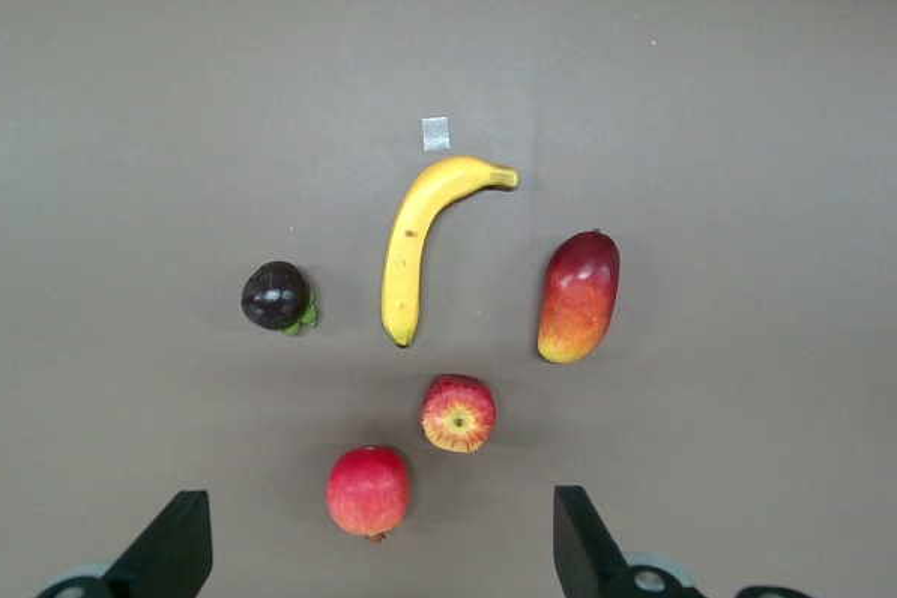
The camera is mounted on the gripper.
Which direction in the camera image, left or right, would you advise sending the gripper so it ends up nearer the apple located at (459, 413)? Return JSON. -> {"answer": "right"}
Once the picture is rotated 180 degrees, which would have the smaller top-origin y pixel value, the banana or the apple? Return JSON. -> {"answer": "the apple"}
